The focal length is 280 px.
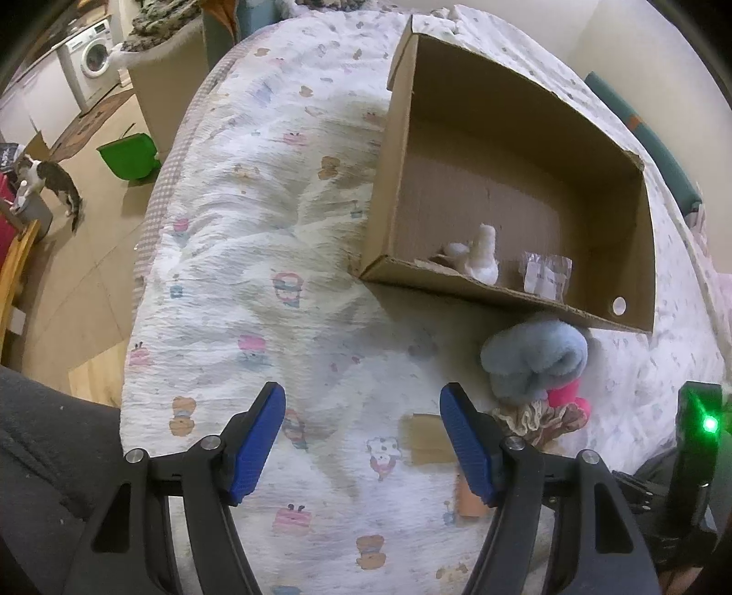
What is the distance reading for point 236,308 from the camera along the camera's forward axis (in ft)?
0.607

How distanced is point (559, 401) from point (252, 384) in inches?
9.08

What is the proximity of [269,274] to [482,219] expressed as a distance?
7.68 inches

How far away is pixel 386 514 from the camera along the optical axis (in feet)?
0.490

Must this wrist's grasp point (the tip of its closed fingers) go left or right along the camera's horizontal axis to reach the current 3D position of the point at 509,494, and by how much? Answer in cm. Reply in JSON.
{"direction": "right", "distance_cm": 3.8}

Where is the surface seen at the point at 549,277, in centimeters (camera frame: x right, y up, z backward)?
(18.4, 3.4, -23.2)

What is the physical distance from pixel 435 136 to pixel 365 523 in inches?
12.98

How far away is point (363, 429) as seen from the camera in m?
0.173

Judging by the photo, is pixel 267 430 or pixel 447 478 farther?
pixel 447 478

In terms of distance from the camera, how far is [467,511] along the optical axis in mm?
151

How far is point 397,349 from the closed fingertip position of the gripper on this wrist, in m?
0.072

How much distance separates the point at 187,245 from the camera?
0.200 metres

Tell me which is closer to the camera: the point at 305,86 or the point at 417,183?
the point at 417,183

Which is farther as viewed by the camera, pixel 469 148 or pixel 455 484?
pixel 469 148

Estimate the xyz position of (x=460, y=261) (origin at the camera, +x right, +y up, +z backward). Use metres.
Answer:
(0.069, 0.035, -0.187)

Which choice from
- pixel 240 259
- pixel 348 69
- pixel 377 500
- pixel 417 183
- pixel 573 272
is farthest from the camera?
pixel 348 69

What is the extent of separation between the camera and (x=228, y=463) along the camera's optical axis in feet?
0.219

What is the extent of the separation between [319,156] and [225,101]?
5.35 inches

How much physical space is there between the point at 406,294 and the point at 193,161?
0.238 m

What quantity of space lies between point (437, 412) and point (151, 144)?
1.074m

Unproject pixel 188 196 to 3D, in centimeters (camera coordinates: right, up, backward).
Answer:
(-15.8, 10.4, -20.5)

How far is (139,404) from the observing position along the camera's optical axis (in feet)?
0.464

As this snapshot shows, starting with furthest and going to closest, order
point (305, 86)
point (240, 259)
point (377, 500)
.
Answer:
1. point (305, 86)
2. point (240, 259)
3. point (377, 500)

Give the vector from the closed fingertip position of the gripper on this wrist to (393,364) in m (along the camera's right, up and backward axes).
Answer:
(0.022, -0.002, -0.064)

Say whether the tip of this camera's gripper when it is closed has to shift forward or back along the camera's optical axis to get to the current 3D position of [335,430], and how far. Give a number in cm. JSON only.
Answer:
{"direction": "forward", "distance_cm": 4.0}

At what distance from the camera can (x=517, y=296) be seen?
137mm

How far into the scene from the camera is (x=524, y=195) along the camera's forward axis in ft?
0.809
